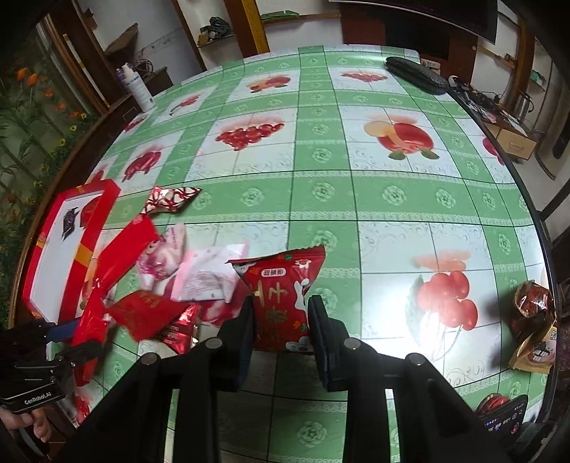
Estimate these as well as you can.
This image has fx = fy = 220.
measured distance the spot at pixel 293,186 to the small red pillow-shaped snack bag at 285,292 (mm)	132
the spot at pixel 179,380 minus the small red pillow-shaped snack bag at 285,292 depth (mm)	-35
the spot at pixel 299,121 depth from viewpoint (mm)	253
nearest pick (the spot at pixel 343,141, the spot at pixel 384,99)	spot at pixel 343,141
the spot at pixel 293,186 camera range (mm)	205
